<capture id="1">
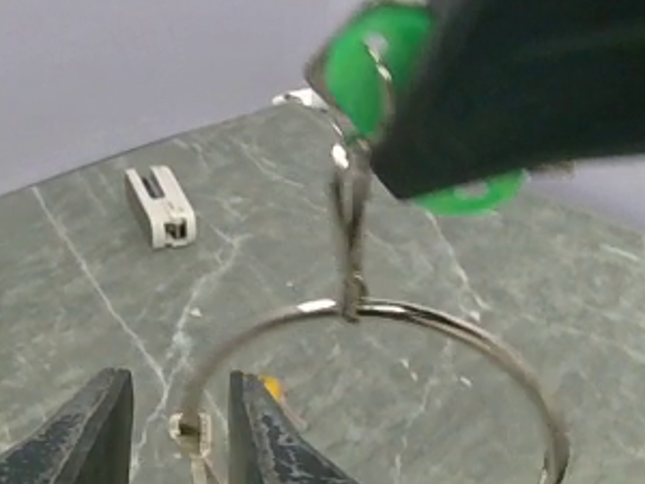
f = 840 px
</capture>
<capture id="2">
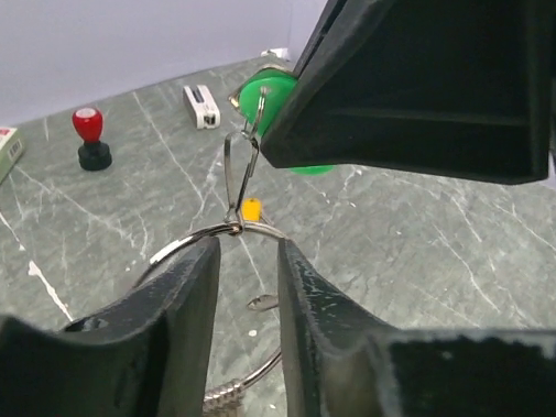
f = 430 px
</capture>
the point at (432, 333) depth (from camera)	0.034 metres
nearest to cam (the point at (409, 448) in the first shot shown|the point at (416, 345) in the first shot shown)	the point at (409, 448) in the first shot shown
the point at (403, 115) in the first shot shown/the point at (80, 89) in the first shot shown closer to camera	the point at (403, 115) in the first shot shown
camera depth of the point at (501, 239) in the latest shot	0.527 metres
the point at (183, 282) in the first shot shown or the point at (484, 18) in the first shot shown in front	the point at (484, 18) in the first shot shown
